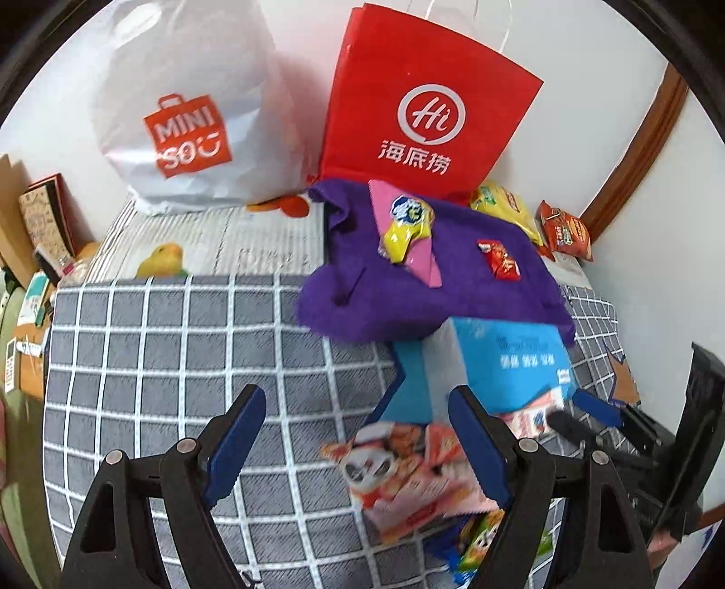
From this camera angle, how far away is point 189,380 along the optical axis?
19.2 cm

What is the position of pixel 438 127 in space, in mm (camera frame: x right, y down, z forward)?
(99, -229, 273)

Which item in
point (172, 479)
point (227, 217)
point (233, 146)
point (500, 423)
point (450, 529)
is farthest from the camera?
point (227, 217)

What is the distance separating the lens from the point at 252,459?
0.573 ft

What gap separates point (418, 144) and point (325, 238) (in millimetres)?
177

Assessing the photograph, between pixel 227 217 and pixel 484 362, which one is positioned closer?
pixel 484 362

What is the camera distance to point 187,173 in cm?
23.7

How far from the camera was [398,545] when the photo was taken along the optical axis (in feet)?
0.518

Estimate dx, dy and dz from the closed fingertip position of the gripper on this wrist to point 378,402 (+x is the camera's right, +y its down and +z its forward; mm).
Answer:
(18, 39, 94)

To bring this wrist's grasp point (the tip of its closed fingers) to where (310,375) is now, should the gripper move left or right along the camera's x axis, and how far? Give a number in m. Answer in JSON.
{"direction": "left", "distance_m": 0.039}

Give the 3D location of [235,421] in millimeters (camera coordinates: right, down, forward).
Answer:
(-42, 36, 84)

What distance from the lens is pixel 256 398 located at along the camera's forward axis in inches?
4.07

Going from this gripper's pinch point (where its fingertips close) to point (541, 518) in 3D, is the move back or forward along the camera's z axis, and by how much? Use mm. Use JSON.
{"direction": "back", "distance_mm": 89}

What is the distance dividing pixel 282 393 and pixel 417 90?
0.339 m

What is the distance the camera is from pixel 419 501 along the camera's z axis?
145 millimetres

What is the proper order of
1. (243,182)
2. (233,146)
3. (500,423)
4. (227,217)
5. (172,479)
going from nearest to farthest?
(172,479) → (500,423) → (233,146) → (243,182) → (227,217)

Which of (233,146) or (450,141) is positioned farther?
(450,141)

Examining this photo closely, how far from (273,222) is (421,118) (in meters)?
0.220

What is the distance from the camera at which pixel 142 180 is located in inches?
8.77

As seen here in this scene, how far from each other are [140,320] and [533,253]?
1.710 ft

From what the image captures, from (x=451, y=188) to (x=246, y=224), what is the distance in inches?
11.04

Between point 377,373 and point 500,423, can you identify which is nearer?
point 500,423

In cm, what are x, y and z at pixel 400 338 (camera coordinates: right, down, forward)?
(3.9, 2.1, 24.9)

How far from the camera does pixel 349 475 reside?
158mm

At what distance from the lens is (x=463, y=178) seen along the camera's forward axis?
0.337 metres

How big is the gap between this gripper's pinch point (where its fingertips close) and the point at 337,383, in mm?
99

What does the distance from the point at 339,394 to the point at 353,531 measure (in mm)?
113
